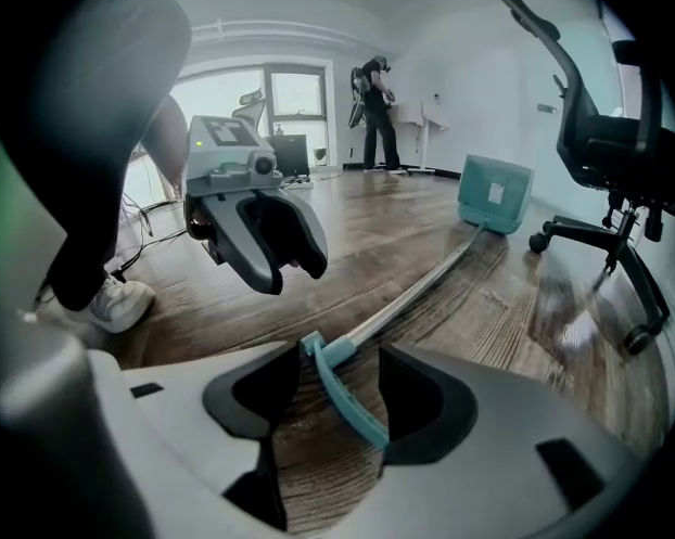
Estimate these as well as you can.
**How far is the pale metal pole near x=421, y=282 from me, looking through this camera? Report lengths in centimeters.**
21.5 cm

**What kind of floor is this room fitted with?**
Brown wood-look planks

**Give the depth of the point at x=414, y=148 relative to the camera. Report lengths in centimeters.**
208.6 cm

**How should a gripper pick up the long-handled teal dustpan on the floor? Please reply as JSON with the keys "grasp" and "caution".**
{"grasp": "Close the jaws gently around the long handle and lift slowly", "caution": "Keep the pan end from swinging or spilling anything inside it"}

**Distance, the pale metal pole near x=421, y=282 to the point at x=192, y=304? Report lengths in centimeters.**
36.7 cm

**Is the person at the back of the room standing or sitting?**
The person at the back is standing.

**Which has the lower depth value, the point at x=409, y=156 or the point at x=430, y=255?**
The point at x=430, y=255

